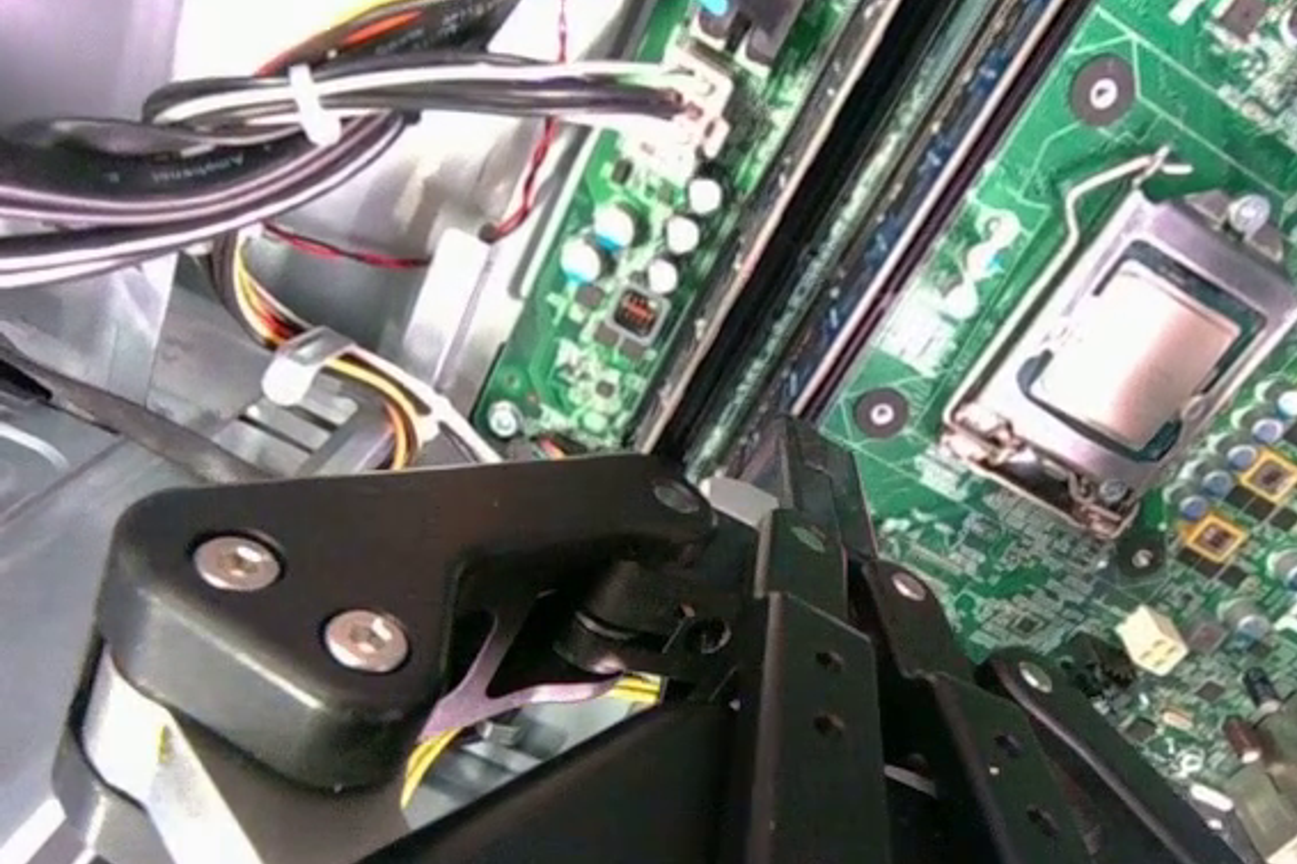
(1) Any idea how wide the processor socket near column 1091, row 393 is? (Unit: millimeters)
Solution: 67 mm
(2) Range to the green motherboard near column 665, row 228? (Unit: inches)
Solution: 6.9 in
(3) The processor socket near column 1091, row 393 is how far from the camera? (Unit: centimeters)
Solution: 19.4 cm
